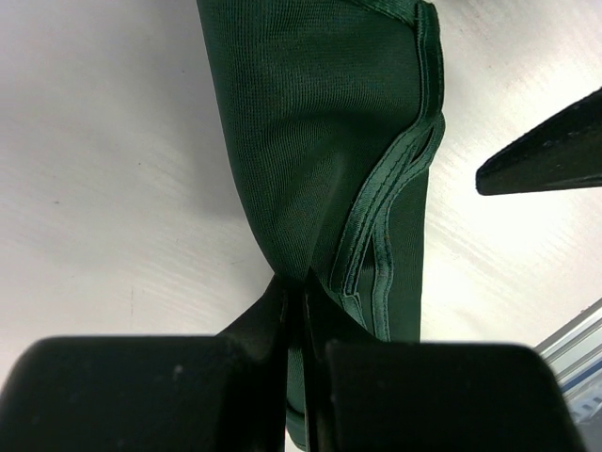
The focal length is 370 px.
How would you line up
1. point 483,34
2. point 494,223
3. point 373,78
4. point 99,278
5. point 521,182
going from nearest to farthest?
point 521,182
point 373,78
point 483,34
point 99,278
point 494,223

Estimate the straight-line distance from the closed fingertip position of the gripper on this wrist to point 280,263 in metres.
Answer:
0.028

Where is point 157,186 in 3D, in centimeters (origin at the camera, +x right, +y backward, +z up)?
(-5.8, -14.8, 1.6)

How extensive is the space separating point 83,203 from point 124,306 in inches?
2.22

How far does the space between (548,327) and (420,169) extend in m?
0.185

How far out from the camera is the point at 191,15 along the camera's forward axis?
118 mm

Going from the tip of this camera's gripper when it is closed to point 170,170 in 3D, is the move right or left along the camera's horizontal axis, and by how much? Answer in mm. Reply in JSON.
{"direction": "left", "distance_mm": 48}

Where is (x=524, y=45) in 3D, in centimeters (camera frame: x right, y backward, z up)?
(8.7, -14.3, 7.1)

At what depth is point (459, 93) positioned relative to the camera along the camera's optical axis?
0.148 m

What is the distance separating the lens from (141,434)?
2.9 cm

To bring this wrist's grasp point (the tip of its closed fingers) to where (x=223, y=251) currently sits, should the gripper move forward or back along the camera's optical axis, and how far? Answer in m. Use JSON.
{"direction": "forward", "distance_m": 0.020}

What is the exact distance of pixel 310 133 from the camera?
11.1 cm

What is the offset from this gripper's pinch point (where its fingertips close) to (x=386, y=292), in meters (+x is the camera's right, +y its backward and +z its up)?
(0.041, -0.016, -0.011)

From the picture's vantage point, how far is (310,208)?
0.121 metres

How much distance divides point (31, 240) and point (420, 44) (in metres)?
0.165

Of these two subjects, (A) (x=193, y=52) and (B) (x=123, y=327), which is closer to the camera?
(A) (x=193, y=52)

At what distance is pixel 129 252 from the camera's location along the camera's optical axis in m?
0.161

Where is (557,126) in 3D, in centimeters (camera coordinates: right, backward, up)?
(5.2, -7.4, 2.1)

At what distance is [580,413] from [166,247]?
0.376m

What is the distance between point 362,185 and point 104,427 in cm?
11.5

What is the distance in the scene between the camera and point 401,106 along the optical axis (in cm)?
12.3

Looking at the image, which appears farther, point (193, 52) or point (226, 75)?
point (193, 52)

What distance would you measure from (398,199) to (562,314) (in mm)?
182

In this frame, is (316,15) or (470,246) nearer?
(316,15)

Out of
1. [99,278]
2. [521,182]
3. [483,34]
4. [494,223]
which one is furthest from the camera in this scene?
[494,223]

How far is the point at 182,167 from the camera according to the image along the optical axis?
14.5 cm

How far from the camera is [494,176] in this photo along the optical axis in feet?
0.287
